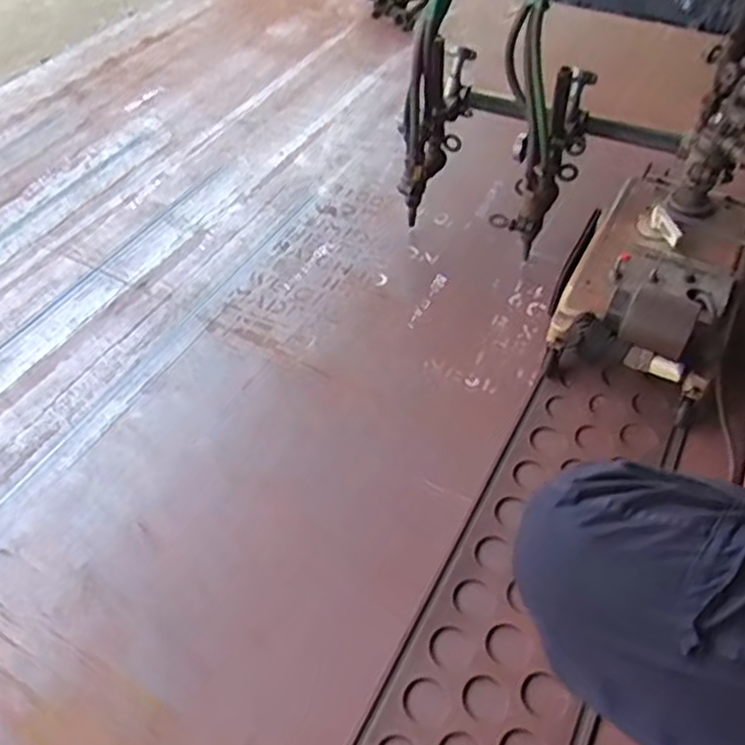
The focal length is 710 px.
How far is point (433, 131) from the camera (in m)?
1.10
